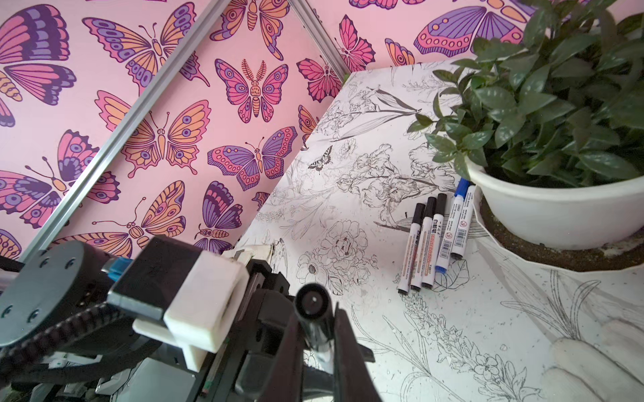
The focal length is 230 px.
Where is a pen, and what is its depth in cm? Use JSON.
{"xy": [412, 243], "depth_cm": 34.3}
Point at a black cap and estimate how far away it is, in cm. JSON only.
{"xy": [419, 211], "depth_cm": 36.1}
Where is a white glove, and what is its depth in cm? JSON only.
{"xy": [584, 376], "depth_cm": 20.0}
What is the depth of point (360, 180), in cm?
49.3
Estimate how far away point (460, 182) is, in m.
0.342
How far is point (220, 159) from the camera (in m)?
0.689
